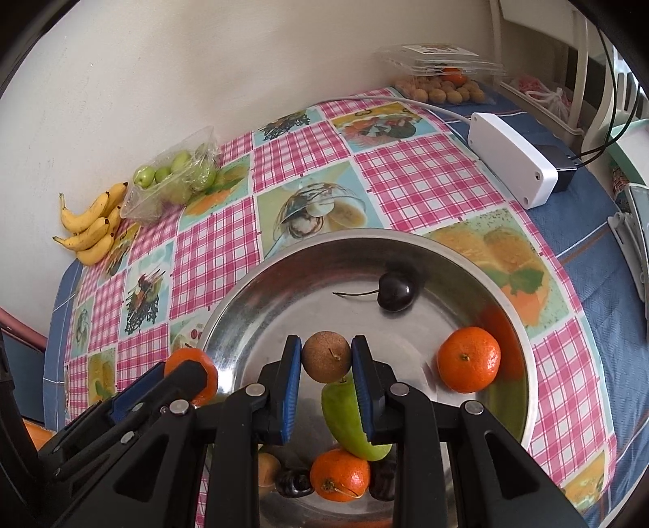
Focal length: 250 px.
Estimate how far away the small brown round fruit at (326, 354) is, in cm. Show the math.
Physical size ~ 2.6 cm
Edges: (326, 330), (326, 384)
Size in the image = 384 - 330 = 54 px
Depth = focal length * physical size / size in the image = 250 * 2.6 / 54 = 12.0 cm
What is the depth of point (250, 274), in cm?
18.4
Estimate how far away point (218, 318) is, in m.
0.176
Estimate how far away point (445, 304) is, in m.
0.159
